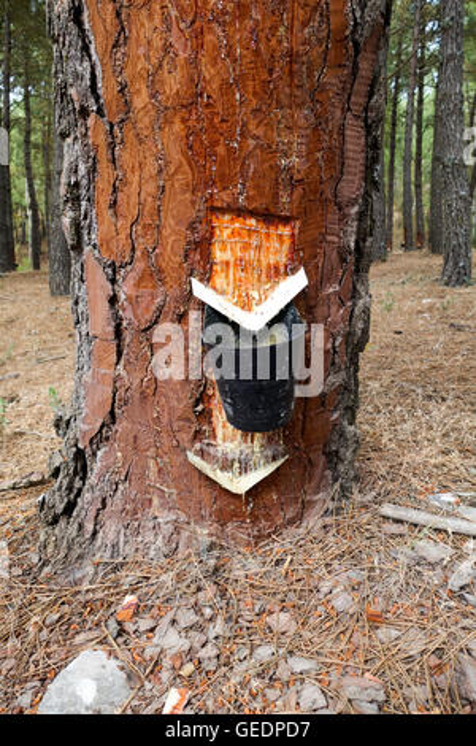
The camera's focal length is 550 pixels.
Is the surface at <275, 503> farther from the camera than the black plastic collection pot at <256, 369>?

yes

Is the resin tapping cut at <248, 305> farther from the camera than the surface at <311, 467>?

no

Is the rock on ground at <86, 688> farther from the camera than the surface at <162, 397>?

no

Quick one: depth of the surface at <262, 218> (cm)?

83.7 cm

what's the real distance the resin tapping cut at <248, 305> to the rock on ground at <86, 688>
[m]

0.590 m

